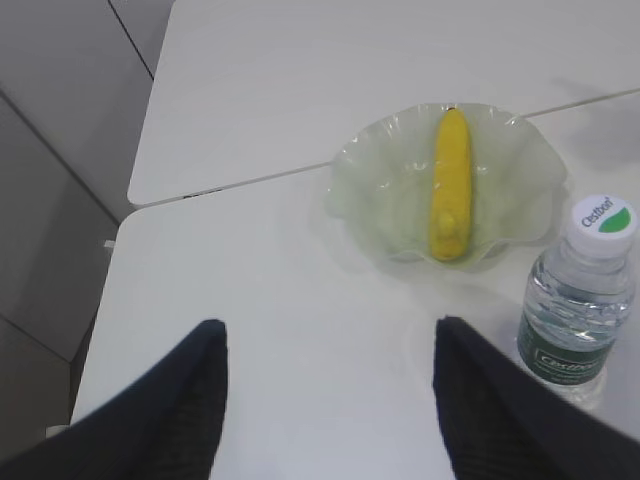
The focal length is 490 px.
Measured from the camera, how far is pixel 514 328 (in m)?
0.406

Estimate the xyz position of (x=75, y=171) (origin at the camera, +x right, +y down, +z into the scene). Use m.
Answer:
(-0.652, -0.141, 1.320)

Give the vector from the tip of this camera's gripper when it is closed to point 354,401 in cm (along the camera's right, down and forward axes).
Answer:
(2.5, 10.7, 27.8)

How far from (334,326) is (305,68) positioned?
439 millimetres

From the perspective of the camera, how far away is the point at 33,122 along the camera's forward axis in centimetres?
118.6

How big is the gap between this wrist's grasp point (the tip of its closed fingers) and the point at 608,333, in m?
0.240

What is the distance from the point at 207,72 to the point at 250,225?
0.360 metres

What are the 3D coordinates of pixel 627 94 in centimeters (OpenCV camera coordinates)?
(34.0, -14.4, 55.0)

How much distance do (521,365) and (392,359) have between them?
10.1 centimetres

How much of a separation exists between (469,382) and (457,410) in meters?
0.011

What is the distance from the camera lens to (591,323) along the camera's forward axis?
0.289m

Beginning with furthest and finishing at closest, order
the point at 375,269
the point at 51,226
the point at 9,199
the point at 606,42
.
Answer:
1. the point at 51,226
2. the point at 9,199
3. the point at 606,42
4. the point at 375,269

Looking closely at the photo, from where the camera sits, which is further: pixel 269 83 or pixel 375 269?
pixel 269 83

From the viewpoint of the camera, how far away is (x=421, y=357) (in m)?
0.409

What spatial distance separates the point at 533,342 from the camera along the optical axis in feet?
1.060

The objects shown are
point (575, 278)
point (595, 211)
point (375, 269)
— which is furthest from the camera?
point (375, 269)

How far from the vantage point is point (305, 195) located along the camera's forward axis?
1.851 ft

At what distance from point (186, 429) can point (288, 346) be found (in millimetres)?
361

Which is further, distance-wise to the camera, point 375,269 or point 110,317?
point 110,317

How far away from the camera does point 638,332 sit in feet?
1.257

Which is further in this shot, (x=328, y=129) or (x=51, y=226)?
(x=51, y=226)

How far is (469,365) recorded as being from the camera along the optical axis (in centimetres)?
9.4

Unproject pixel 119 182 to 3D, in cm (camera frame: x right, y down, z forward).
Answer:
(-55.9, -11.7, 137.7)

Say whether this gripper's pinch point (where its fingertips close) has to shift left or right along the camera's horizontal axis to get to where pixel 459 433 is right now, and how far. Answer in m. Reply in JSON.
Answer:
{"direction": "right", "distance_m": 0.026}

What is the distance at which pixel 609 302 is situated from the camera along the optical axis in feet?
0.923

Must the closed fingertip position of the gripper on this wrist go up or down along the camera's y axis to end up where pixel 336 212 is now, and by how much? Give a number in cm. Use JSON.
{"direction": "up", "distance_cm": 4.7}

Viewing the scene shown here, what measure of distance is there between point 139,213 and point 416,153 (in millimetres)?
343
